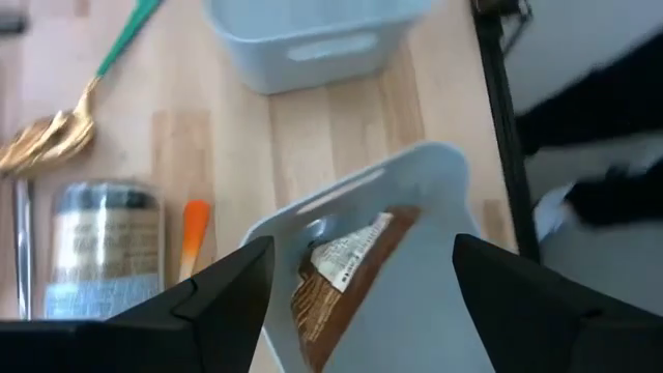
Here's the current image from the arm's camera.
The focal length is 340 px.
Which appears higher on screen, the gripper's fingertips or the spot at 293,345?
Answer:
the gripper's fingertips
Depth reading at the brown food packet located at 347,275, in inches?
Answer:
5.6 inches
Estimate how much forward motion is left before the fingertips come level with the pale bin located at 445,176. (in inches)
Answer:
3.8 inches
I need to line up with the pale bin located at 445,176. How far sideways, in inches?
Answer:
right: 2.3 inches
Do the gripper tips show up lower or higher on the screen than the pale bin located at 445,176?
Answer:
lower
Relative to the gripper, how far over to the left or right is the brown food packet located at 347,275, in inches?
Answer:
left: 0.2 inches
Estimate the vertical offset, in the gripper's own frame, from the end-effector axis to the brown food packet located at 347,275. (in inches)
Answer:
down: 1.1 inches
